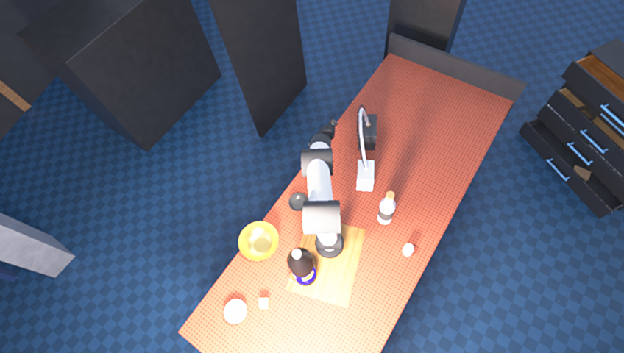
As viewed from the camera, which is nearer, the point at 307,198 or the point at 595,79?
the point at 307,198

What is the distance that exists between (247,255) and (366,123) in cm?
76.3

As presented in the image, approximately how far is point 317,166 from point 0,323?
233.1cm

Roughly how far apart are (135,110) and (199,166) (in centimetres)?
54.8

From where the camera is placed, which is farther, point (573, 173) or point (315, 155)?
point (573, 173)

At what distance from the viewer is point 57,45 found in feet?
6.395

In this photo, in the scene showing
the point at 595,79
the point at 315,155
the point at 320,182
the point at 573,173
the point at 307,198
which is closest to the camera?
the point at 320,182

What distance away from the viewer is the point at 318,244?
1.391m

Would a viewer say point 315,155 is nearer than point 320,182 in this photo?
No

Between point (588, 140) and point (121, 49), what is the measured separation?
108.19 inches

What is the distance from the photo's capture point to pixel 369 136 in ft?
5.277

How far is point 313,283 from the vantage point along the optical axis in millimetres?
1443

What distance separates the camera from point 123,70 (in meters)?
2.183

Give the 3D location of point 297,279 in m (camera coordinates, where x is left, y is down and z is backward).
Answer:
(0.053, 0.381, -1.348)

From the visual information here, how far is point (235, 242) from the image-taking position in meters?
2.278

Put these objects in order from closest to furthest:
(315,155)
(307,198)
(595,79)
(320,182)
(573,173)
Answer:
(320,182)
(315,155)
(307,198)
(595,79)
(573,173)

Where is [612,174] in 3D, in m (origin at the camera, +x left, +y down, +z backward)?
(-1.682, -0.010, -2.034)

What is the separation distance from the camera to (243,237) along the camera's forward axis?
1522mm

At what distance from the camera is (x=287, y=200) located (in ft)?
5.327

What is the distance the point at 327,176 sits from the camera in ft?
3.564

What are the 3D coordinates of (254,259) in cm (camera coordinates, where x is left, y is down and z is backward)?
(22.7, 33.2, -144.5)

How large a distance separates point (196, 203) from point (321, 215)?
1.686m

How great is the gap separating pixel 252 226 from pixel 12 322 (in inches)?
70.00
